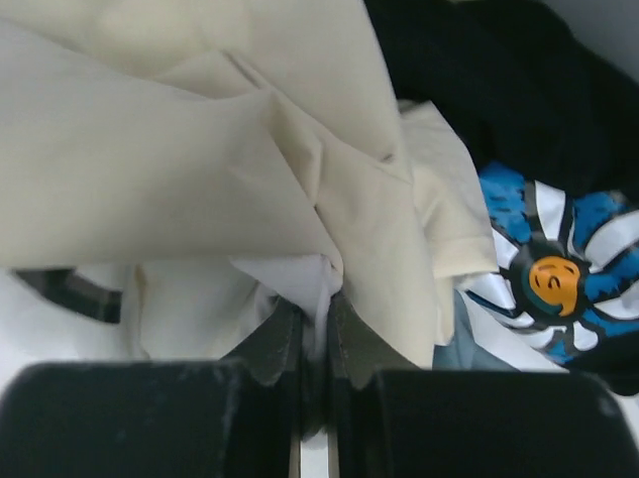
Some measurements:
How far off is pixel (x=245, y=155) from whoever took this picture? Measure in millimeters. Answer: 162 mm
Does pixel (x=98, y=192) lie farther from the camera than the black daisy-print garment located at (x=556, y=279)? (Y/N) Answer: N
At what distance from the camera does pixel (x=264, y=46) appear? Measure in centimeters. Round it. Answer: 18 cm
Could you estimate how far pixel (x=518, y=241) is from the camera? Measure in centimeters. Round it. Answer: 28 cm
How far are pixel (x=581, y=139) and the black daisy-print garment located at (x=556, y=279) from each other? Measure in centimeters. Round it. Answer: 10 cm
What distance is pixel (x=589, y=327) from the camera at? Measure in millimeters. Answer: 288 mm
